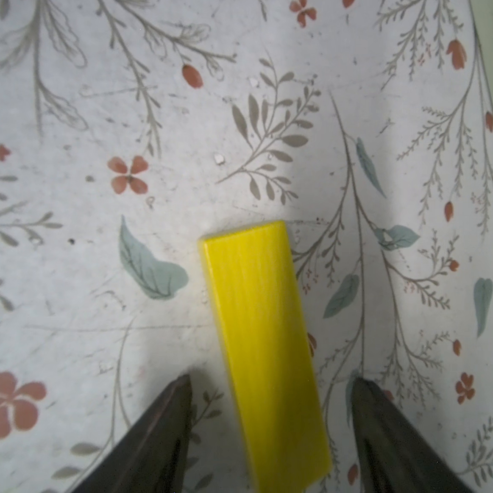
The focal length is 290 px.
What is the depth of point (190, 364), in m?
0.098
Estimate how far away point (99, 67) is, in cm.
8.8
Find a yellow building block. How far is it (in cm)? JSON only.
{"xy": [263, 345], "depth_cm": 9.1}
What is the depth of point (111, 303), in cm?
8.9
